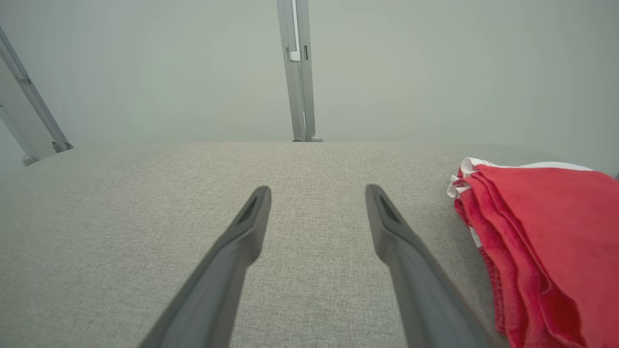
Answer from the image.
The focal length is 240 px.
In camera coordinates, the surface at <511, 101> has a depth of 0.569 meters.
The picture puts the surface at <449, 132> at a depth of 0.638 meters.
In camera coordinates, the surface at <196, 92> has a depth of 0.689 meters.
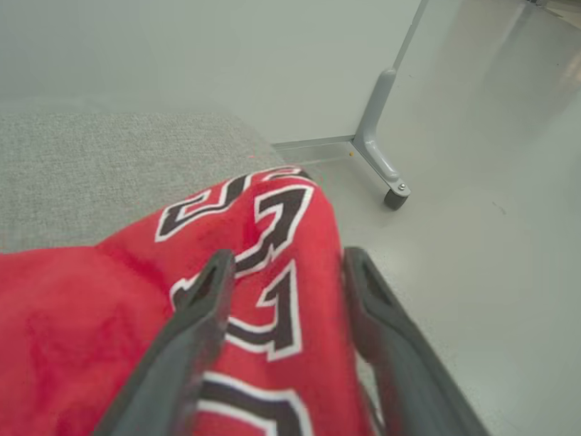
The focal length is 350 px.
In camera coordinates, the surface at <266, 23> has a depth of 0.517 meters.
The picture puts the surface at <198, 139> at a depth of 0.254 meters.
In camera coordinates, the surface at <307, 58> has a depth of 0.592 meters.
